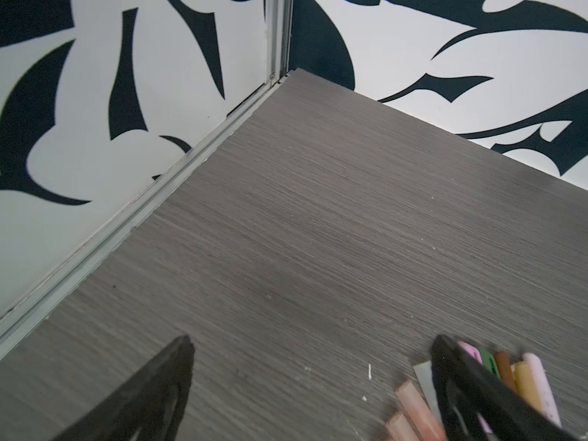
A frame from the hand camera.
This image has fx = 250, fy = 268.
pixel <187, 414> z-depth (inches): 7.1
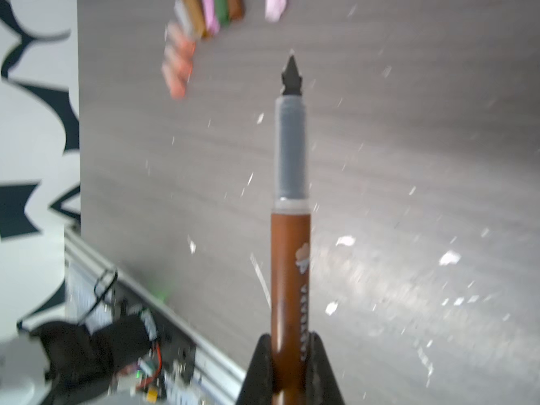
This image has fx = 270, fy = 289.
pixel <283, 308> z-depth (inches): 3.0
